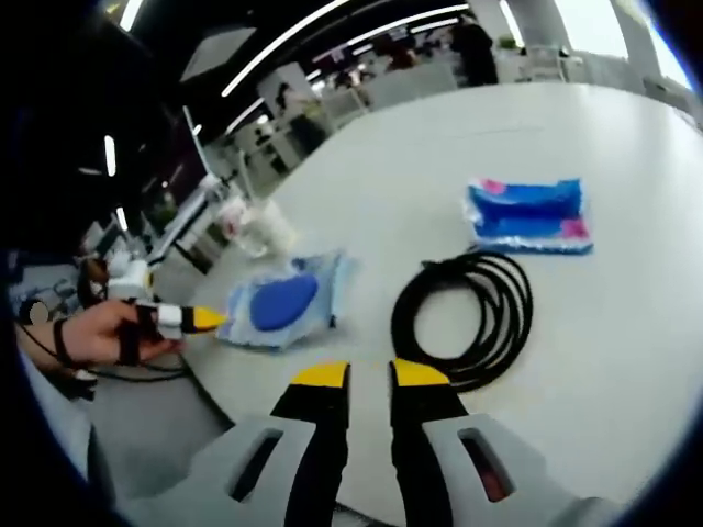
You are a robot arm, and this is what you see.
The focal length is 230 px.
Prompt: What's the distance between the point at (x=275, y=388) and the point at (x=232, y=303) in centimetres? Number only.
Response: 17.2

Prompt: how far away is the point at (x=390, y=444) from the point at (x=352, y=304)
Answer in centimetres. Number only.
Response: 13.7

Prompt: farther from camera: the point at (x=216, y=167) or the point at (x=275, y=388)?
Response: point at (x=216, y=167)

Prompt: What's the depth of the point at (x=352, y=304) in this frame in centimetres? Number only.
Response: 22.8

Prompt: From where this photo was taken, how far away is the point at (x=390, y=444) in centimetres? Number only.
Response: 12.2

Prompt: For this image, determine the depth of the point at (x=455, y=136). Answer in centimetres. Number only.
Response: 39.7

